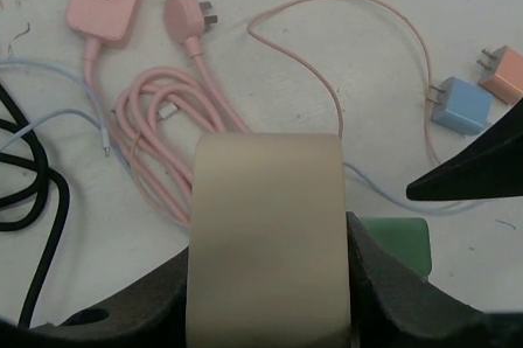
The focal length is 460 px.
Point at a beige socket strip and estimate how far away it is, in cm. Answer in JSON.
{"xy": [267, 283], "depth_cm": 9.1}
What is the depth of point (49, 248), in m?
0.325
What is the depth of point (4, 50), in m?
0.342
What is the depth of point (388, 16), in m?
0.433
